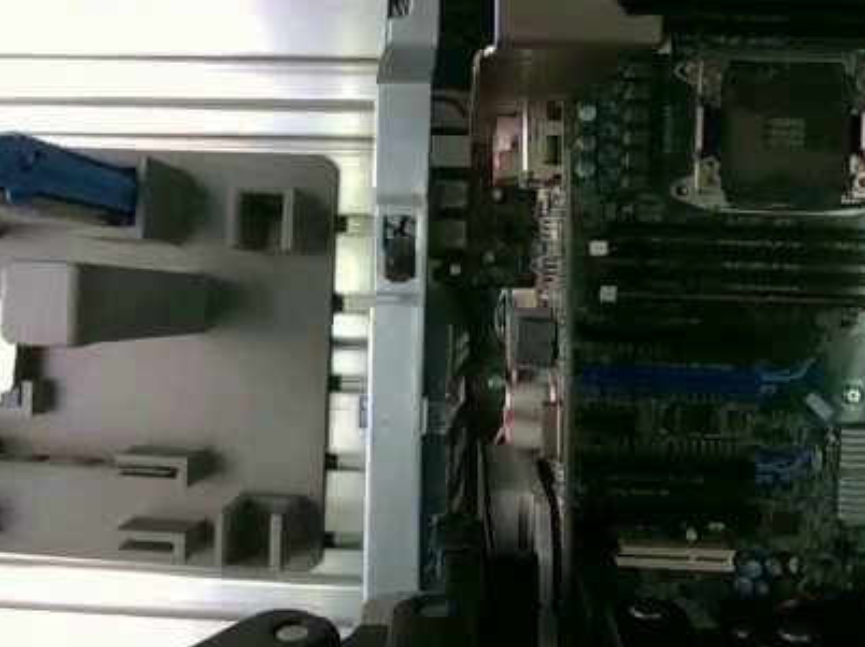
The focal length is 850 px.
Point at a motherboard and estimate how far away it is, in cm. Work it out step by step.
Position in the image: (827, 241)
Opposite edges: (824, 43), (833, 591)
Size in pixels = sqrt((833 - 824)^2 + (591 - 43)^2) = 548 px
True size ≈ 25.5 cm
Depth = focal length * true size / size in pixels = 850 * 25.5 / 548 = 39.6 cm
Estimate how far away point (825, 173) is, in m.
0.390
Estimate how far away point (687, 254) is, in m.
0.394
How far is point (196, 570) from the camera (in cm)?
42.4
